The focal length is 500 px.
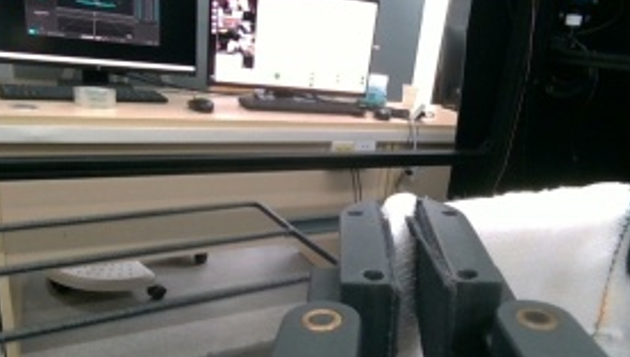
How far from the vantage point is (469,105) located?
4.894 feet

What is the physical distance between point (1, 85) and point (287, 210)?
0.861 meters

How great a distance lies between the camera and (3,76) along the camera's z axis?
1.592m

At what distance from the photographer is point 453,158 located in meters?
1.470

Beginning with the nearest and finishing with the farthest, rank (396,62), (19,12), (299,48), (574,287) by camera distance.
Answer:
1. (574,287)
2. (19,12)
3. (299,48)
4. (396,62)

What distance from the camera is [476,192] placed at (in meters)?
1.558

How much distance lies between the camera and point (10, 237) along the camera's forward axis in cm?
127.7

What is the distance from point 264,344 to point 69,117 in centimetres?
91.3

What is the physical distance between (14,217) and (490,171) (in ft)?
4.366

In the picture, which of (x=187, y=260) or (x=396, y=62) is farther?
(x=396, y=62)

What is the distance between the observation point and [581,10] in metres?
1.402

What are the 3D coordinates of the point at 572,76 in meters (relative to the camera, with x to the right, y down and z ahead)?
(0.770, -0.307, 1.452)

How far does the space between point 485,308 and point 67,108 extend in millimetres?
1434

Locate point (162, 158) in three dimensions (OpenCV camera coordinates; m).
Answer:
(-0.318, -0.041, 1.066)

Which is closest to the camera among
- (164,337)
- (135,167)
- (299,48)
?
(135,167)

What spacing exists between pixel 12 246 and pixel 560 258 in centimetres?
142.6

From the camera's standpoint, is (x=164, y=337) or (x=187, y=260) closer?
(x=164, y=337)

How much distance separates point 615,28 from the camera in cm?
135.7

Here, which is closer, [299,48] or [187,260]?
[299,48]

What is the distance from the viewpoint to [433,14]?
18.529 ft

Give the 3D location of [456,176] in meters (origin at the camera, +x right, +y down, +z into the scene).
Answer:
(0.464, -0.007, 1.599)

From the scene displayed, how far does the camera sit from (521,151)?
1517 mm

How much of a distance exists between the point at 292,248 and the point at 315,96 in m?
0.816
